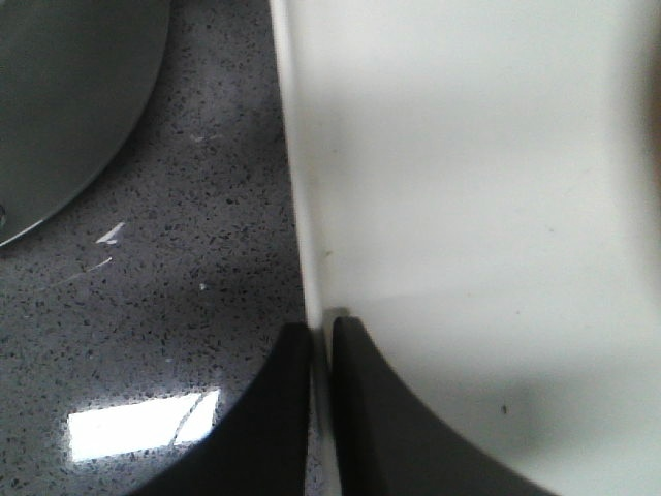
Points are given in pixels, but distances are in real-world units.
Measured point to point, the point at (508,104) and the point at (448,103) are 0.02 meters apart.
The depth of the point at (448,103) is 0.14 meters.
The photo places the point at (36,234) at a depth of 0.24 meters.
